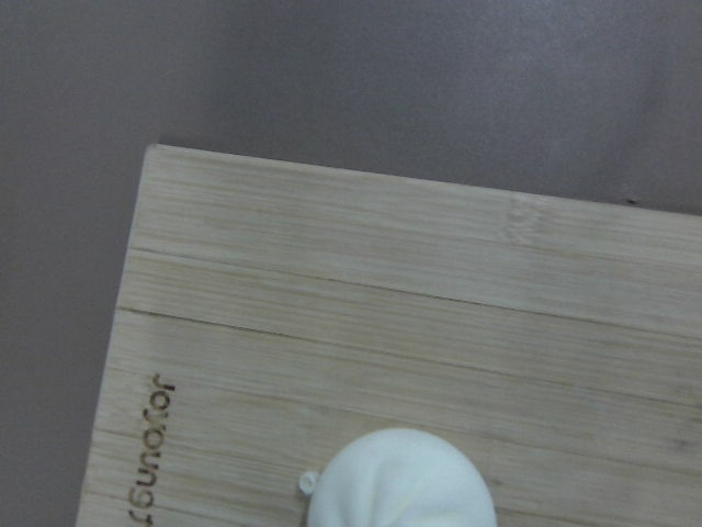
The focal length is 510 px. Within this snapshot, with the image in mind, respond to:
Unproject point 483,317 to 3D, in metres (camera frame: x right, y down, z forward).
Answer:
(0.046, 0.020, 0.179)

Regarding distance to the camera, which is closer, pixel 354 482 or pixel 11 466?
pixel 354 482

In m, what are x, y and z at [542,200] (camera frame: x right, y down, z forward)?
(0.068, -0.022, 0.181)

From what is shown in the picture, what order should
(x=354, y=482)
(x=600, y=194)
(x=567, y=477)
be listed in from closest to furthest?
(x=354, y=482) → (x=567, y=477) → (x=600, y=194)

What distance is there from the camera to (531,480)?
0.173 meters

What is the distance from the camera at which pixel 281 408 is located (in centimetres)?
18.2

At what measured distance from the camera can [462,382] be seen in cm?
17.8

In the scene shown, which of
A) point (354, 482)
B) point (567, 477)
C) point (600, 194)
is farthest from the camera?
point (600, 194)

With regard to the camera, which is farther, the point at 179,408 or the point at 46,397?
the point at 46,397

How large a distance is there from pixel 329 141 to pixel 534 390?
12.2 centimetres

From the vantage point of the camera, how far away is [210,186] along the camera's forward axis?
0.191 metres

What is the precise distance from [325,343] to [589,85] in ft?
0.472

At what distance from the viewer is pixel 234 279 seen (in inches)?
7.37

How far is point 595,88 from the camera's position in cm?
19.9

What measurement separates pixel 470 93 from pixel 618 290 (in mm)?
93

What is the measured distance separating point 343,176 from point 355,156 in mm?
20

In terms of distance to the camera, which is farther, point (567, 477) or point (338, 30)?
point (338, 30)

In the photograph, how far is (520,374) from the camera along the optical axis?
0.176m

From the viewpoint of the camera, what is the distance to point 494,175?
0.199 meters

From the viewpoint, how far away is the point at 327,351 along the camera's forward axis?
0.598ft

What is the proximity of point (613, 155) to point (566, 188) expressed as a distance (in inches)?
0.87

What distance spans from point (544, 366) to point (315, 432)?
0.084 m

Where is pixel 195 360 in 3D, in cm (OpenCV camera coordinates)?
(-5.7, 3.6, 18.6)
